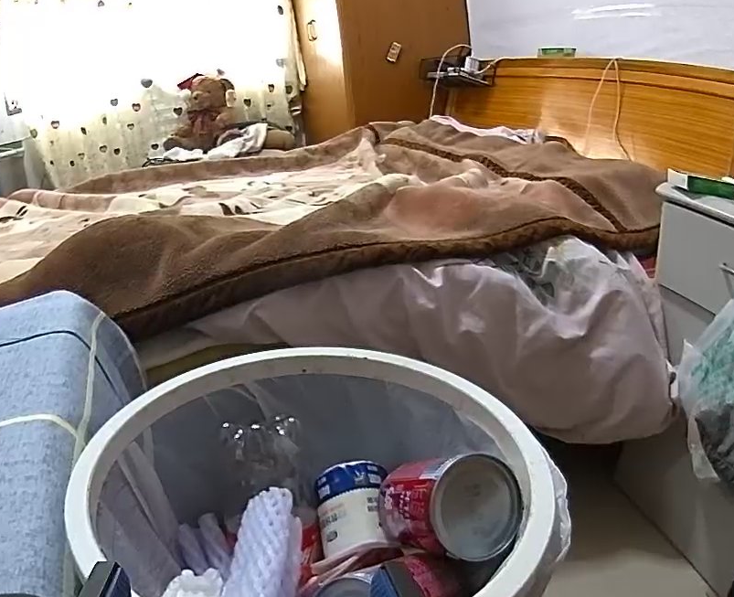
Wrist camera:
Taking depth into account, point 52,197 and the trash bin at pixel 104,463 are 1.60 m apart.
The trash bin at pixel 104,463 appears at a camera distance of 0.26 m.
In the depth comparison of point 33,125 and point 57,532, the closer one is point 57,532.
